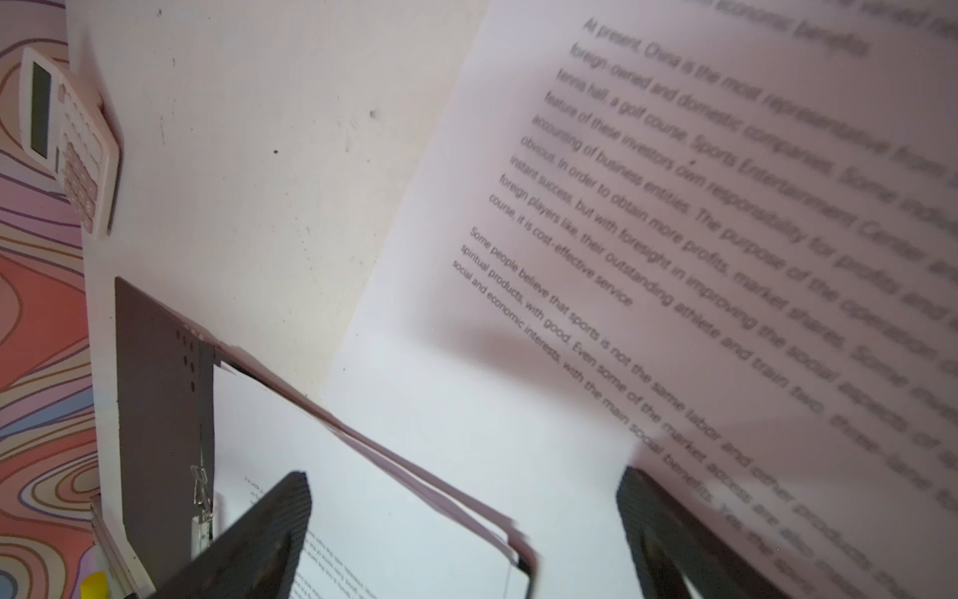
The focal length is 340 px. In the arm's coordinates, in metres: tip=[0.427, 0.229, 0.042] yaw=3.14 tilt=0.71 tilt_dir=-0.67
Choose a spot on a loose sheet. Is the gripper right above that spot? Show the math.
Loose sheet: at (673, 207)
Spot straight below the gripper: (503, 447)
Offset right in the image ≈ 0.049 m
Offset up in the image ≈ 0.073 m
Image right, in the arm's axes = (cos(yaw), sin(yaw)) = (cos(3.14), sin(3.14)) = (-1.000, 0.002)
Image up, in the arm's axes = (-sin(yaw), cos(yaw)) = (-0.002, -1.000)
Move = offset right × image right + offset up × image up = 0.049 × (-1.000, 0.002) + 0.073 × (-0.002, -1.000) = (-0.049, -0.073) m
Target = tip + move = (0.427, 0.229) + (-0.049, -0.073) = (0.378, 0.156) m
Distance to move = √((-0.049)² + (-0.073)²) = 0.088 m
Lined up (within 0.02 m)? 0.088 ≥ 0.02, so no
